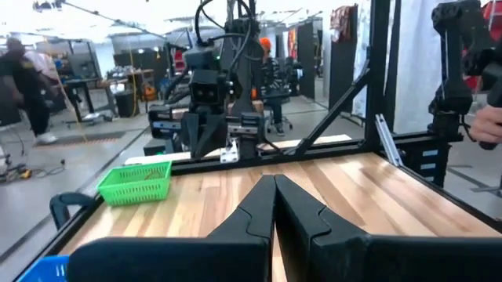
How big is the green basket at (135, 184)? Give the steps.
Actual size: about 14.7 cm
Edges: (98, 189), (169, 179)
Size in the image = sqrt((169 - 98)^2 + (189 - 179)^2) = 72 px
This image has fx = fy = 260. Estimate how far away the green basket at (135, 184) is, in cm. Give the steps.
Depth = focal length * actual size / size in the image = 260 * 14.7 / 72 = 53.1 cm
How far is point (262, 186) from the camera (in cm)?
9.1
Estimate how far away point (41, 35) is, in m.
4.168
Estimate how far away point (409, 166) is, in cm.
74.9
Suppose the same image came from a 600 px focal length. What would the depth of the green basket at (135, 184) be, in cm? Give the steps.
Depth = focal length * actual size / size in the image = 600 * 14.7 / 72 = 122.5 cm
